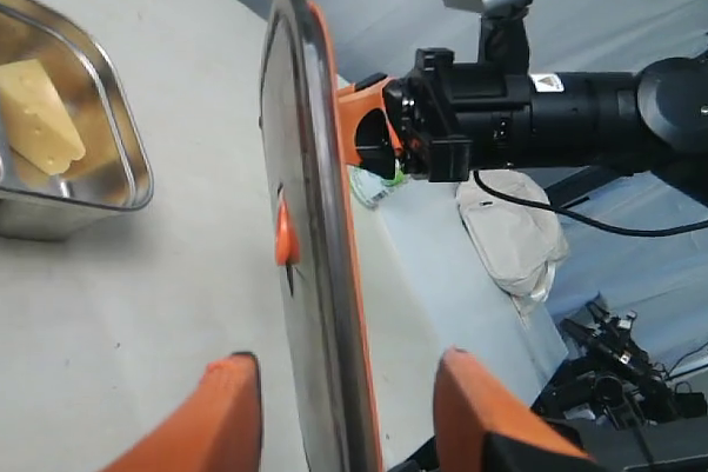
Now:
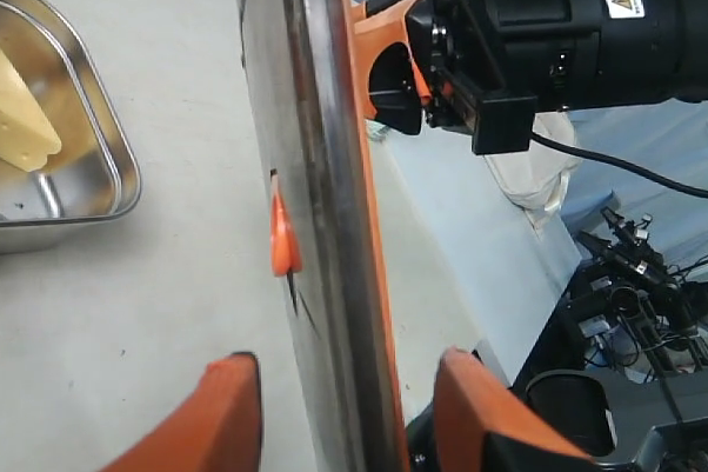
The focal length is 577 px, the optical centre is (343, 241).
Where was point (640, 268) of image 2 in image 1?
[624, 358]
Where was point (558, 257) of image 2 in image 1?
[544, 347]
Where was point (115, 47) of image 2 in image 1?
[139, 89]
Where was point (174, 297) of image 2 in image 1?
[170, 307]
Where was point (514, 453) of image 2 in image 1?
on the gripper
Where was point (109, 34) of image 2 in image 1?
[135, 78]
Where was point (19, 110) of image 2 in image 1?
[52, 116]
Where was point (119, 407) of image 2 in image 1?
[109, 395]
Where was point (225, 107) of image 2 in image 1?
[231, 155]
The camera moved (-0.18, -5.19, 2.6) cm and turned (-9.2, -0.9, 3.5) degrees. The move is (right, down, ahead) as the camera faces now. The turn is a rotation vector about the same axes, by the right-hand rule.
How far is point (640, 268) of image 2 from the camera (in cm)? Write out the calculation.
Match in image 1: (624, 358)
Lens distortion: small
Corrected for the turn = (624, 358) rotated by (9.2, 0.9, -3.5) degrees = (634, 247)
Shift in y = 247 - 268 = -21 px
Pixels from centre = 247 - 241 = 6 px
Depth = (focal length * move down - pixels from centre * move ahead) / shift = (577 * (-5.19) - 6 * 2.6) / (-21) = (-2994.63 - 15.6) / (-21) = -3010.23 / (-21) = 143.3 cm
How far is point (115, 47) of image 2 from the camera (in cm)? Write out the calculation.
Match in image 1: (139, 89)
Lens distortion: small
Corrected for the turn = (139, 89) rotated by (9.2, 0.9, -3.5) degrees = (126, -1)
Shift in y = -1 - 47 = -48 px
Pixels from centre = -1 - 241 = -242 px
Depth = (focal length * move down - pixels from centre * move ahead) / shift = (577 * (-5.19) - (-242) * 2.6) / (-48) = (-2994.63 - (-629.2)) / (-48) = -2365.43 / (-48) = 49.3 cm
